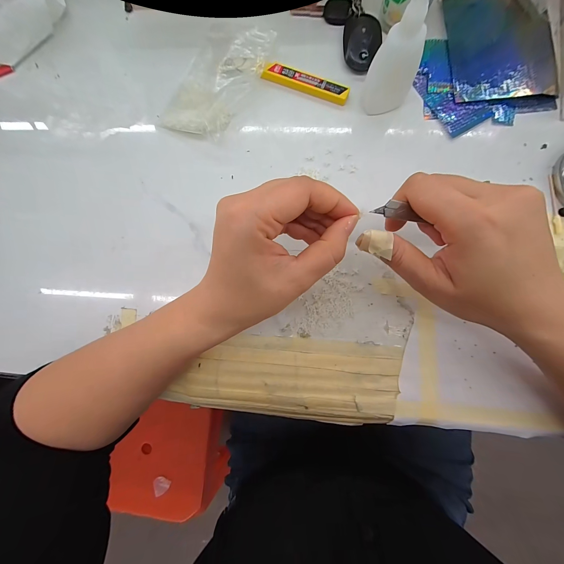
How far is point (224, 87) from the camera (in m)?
0.244
